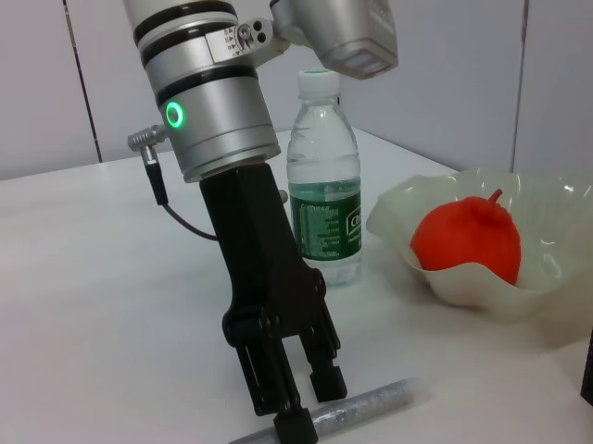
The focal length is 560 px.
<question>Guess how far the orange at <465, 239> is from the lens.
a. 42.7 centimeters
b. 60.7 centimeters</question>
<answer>a</answer>
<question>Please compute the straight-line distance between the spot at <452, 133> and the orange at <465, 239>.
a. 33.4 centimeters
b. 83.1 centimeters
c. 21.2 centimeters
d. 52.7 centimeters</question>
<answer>a</answer>
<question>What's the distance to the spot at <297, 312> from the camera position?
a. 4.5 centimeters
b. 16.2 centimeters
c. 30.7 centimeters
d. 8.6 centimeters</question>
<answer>c</answer>
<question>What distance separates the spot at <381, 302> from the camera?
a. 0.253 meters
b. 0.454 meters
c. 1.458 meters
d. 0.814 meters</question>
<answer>b</answer>
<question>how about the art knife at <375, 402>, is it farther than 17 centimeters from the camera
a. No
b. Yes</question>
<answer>b</answer>
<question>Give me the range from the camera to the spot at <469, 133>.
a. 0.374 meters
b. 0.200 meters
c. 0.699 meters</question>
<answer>c</answer>
